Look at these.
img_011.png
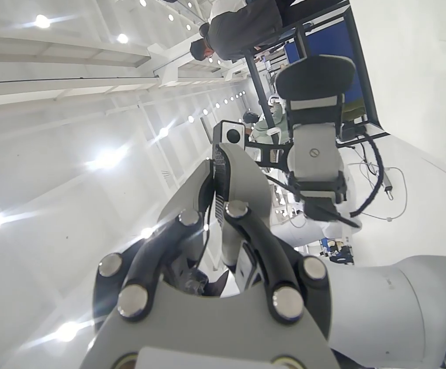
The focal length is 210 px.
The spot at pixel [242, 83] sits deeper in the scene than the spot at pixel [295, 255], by 645.1 centimetres.
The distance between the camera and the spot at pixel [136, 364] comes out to 5.1 centimetres.
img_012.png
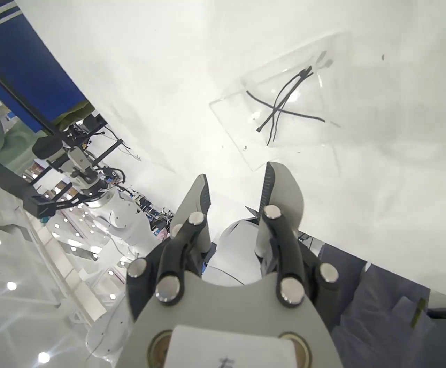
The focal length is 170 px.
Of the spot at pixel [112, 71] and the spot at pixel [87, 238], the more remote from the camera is the spot at pixel [87, 238].
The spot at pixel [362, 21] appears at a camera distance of 8.5 centimetres.
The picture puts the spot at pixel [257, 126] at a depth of 18.6 centimetres.
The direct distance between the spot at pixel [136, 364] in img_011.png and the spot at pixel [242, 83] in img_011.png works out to 730.1 centimetres.
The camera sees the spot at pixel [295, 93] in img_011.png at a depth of 18.6 centimetres.
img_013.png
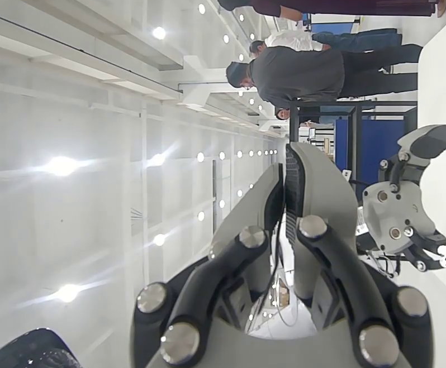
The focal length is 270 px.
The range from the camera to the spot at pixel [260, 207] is 10.1 centimetres.
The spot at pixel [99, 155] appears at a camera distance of 348.5 centimetres.
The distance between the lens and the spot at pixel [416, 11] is 151.5 centimetres.
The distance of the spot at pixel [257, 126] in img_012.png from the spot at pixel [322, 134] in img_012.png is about 6.5 centimetres.
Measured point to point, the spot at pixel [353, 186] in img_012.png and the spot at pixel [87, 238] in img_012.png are 628.3 centimetres apart.
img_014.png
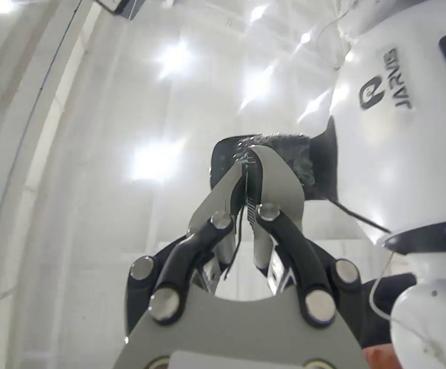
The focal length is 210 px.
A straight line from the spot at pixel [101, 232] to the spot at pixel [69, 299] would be 106.9 centimetres long.
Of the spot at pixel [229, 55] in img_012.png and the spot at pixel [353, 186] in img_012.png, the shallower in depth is the spot at pixel [229, 55] in img_012.png.
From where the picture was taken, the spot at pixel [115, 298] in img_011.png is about 7.0 centimetres away.
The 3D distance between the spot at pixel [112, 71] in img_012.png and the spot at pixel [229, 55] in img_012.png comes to 23.2 centimetres.
